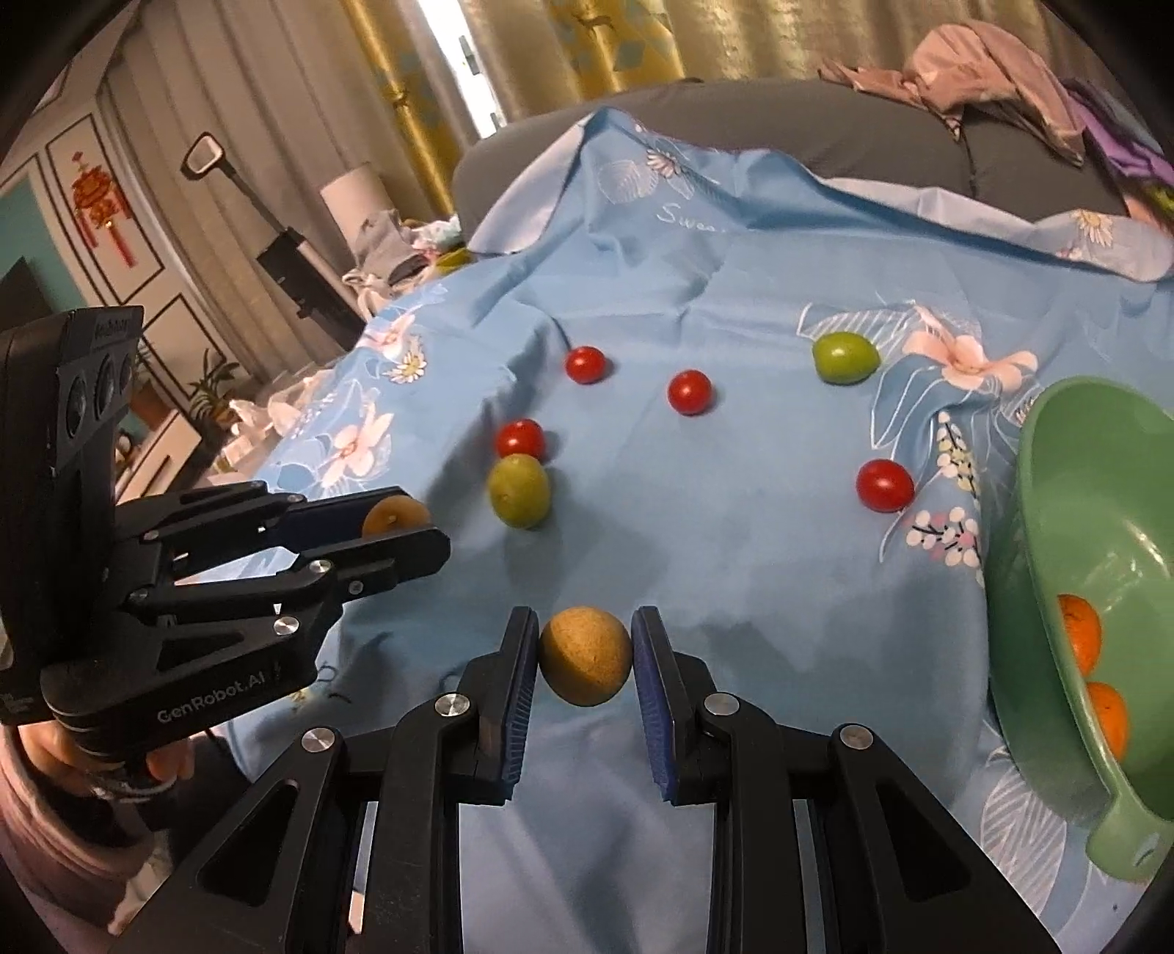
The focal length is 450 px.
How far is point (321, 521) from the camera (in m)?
0.148
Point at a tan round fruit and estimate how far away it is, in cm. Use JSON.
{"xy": [585, 647], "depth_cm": 10.9}
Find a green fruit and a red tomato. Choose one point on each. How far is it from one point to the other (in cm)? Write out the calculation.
Green fruit: pixel (519, 485), depth ≈ 23.9 cm
Red tomato: pixel (886, 488), depth ≈ 18.1 cm
Offset across the image ≈ 17.8 cm
Depth offset = 23.9 - 18.1 = 5.8 cm
Straight-line distance = sqrt(offset across the image^2 + depth offset^2) = sqrt(17.8^2 + 5.8^2) = 18.7 cm
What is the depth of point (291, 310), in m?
1.485
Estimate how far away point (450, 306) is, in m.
0.467
